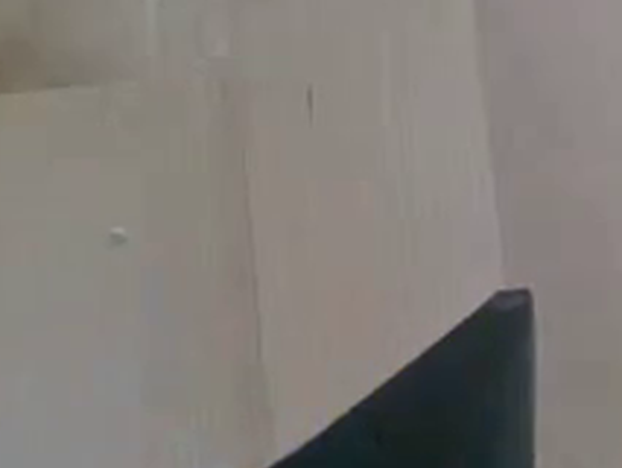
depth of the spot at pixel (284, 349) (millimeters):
188
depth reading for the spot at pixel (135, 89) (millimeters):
193
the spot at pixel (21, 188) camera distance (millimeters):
195
